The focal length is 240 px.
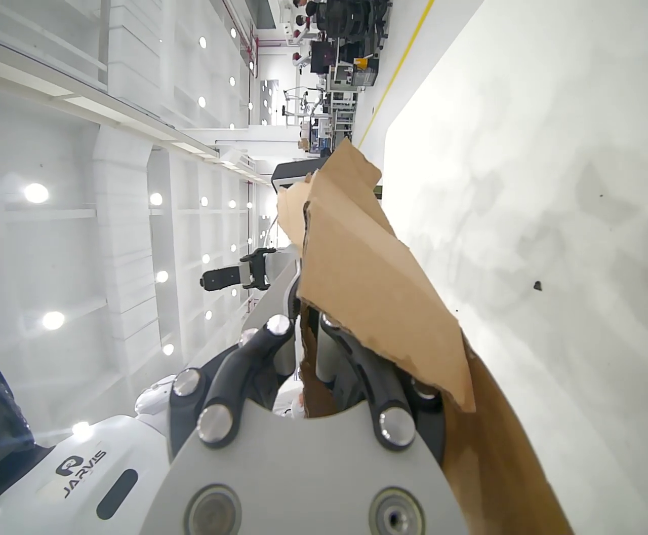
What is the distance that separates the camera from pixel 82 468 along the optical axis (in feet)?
0.927

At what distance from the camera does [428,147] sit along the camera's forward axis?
0.377m

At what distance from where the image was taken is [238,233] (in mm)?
6644

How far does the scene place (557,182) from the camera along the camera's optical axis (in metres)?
0.161

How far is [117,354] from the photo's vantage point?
379.0 centimetres

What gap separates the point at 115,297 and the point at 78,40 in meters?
3.812

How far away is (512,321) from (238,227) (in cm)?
697.0

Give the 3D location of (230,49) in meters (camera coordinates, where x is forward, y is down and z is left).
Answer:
(5.477, -4.954, 2.140)

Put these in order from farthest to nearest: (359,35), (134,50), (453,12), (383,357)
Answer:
(134,50) → (359,35) → (453,12) → (383,357)

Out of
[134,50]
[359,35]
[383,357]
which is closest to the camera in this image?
[383,357]

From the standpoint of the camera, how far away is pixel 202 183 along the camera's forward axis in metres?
5.293

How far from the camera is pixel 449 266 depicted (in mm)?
314

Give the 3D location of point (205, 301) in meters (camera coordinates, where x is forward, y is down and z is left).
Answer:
(5.498, 1.039, 2.619)

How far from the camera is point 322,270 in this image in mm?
77

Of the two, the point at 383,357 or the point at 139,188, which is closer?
the point at 383,357

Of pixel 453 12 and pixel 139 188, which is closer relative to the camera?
pixel 453 12

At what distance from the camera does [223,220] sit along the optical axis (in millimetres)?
6042

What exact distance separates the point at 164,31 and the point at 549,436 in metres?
6.150

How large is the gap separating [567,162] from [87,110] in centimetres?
495.8

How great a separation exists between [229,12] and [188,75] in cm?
208.8

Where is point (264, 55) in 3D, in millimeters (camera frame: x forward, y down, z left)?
(5789, -5031, 1388)

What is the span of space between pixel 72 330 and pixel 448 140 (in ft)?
16.356

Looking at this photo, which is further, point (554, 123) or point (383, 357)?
point (554, 123)
